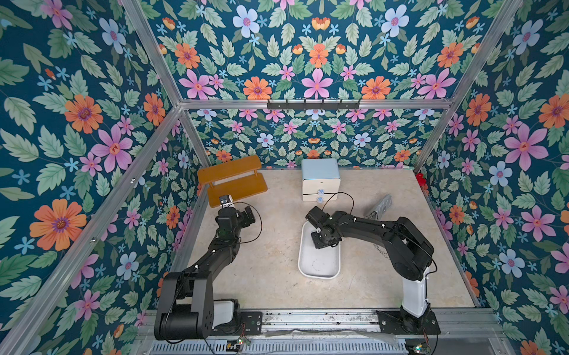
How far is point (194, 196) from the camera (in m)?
1.143
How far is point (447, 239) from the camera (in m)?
1.002
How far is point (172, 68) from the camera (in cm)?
84.7
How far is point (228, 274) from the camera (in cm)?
86.0
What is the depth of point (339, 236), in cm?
68.9
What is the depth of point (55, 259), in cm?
50.0
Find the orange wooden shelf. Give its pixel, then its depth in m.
(256, 184), 1.161 m
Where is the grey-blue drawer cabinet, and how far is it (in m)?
(320, 179), 0.964 m
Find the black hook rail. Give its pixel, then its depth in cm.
(341, 105), 93.6 cm
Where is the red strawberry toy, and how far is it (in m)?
(421, 181), 1.192 m
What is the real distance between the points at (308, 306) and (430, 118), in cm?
98.2
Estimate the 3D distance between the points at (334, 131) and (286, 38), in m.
0.460
